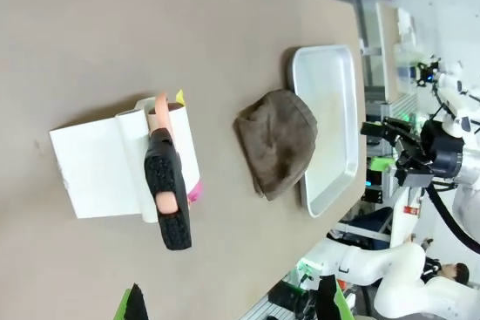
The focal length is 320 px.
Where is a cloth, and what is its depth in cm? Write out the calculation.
Location: (277, 140)
Edge pixels: (265, 94), (295, 183)
Size in the image = √((295 − 265)² + (183 − 94)²) = 94 px
True size ≈ 16.4 cm
Distance from the camera = focal length × true size / size in the image = 320 × 16.4 / 94 = 55.8 cm
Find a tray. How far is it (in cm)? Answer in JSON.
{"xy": [330, 105], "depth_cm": 68.9}
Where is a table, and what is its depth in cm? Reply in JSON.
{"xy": [11, 61], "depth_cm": 25.8}
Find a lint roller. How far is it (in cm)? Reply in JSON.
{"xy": [165, 185], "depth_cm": 22.3}
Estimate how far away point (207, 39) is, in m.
0.420
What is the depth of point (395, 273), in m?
0.753
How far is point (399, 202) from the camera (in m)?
1.776
